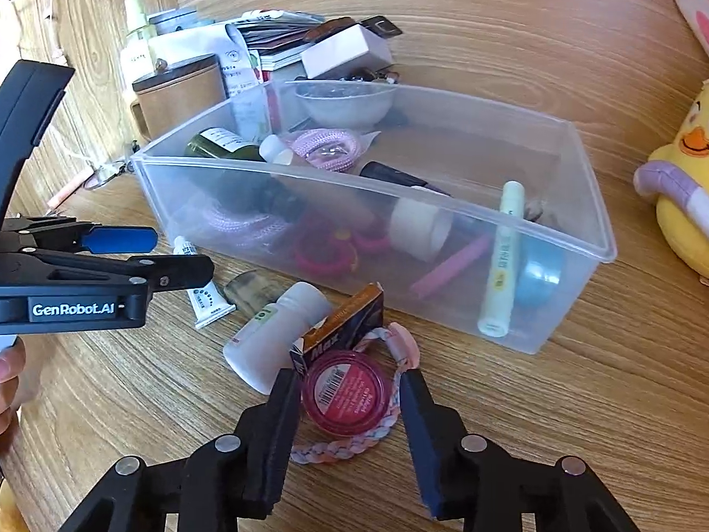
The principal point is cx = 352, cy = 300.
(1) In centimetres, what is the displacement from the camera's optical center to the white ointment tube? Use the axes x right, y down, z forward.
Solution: [-8.0, 0.2, 17.7]
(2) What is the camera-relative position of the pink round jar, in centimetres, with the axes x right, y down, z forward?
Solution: [0.0, 3.9, 13.2]
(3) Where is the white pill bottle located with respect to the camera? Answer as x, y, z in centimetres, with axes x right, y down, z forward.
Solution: [-3.1, 1.7, 13.7]
